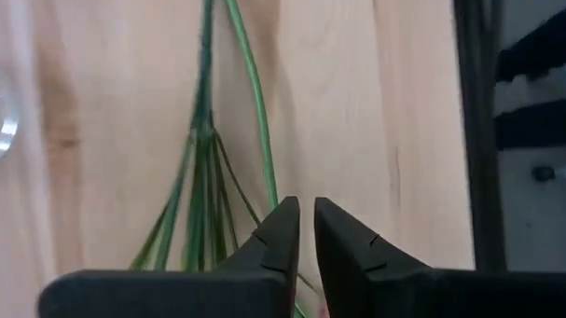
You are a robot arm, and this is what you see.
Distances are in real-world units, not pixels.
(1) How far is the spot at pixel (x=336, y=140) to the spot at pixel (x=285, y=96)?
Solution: 3.9 centimeters
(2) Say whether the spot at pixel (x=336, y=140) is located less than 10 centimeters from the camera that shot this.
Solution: no
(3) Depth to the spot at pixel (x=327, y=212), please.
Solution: 8.9 centimeters
